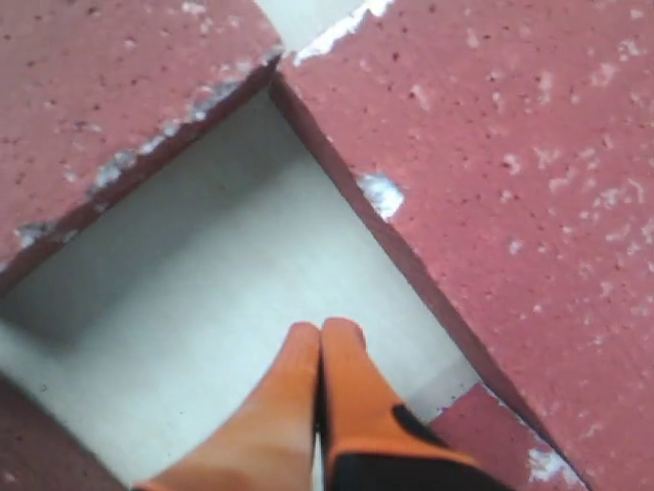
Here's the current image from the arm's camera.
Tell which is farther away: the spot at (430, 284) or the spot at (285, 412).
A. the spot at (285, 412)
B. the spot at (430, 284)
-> B
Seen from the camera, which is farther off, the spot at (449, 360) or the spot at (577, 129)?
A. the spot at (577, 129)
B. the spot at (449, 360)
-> B
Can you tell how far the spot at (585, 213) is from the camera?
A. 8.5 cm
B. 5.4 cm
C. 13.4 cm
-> C
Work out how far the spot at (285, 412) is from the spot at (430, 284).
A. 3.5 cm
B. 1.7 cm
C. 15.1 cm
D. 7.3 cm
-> D
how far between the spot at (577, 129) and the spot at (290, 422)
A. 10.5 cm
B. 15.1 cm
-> A
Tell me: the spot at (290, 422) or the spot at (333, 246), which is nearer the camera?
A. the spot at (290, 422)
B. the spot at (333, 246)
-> A
